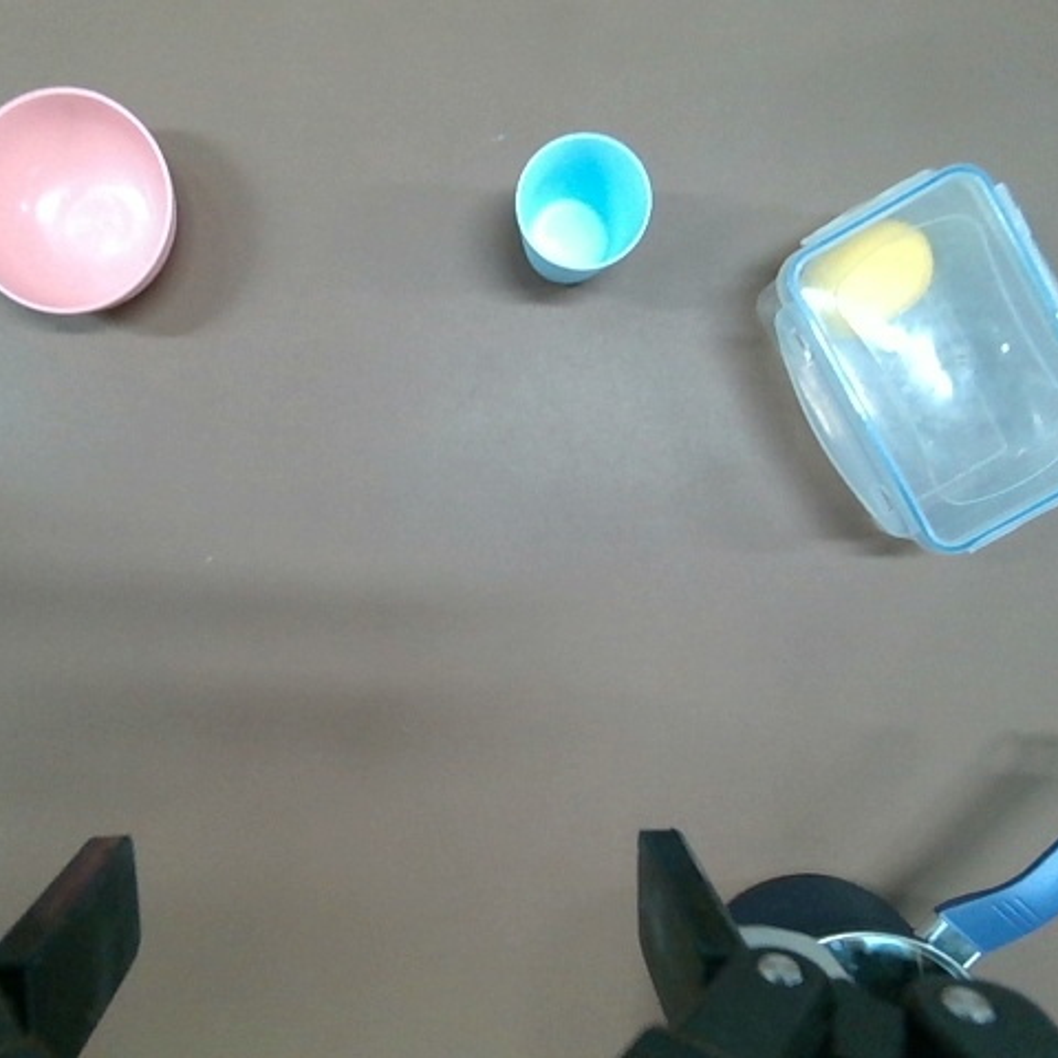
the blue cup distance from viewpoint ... 53.7 cm.
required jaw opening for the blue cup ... 8.5 cm.
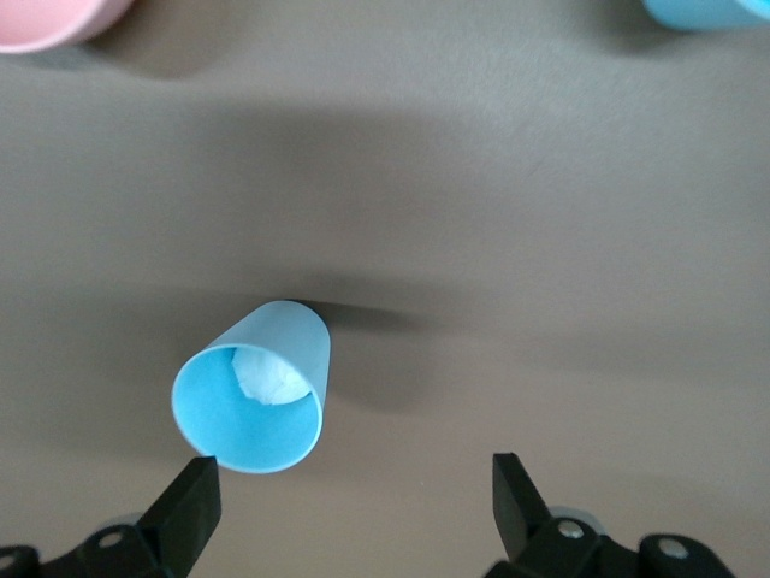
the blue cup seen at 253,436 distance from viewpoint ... 27.2 cm.
